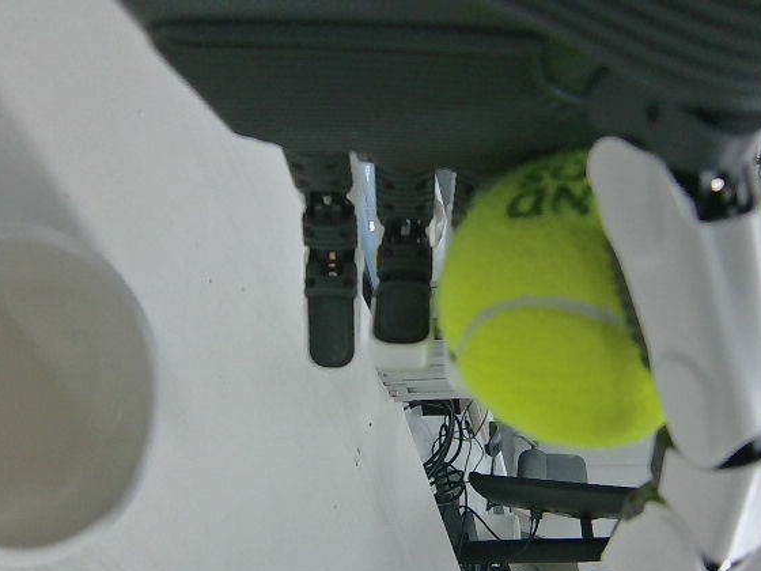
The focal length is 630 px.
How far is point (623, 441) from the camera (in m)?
0.108
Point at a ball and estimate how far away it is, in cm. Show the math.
Location: (551, 320)
Opposite edges: (496, 181), (574, 447)
Size in pixels = √((574 - 496)² + (447 - 181)²) = 277 px
Real size ≈ 4.9 cm
Distance = focal length · real size / size in pixels = 630 · 4.9 / 277 = 11.1 cm
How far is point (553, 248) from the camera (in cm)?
9.8
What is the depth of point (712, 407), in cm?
8.0
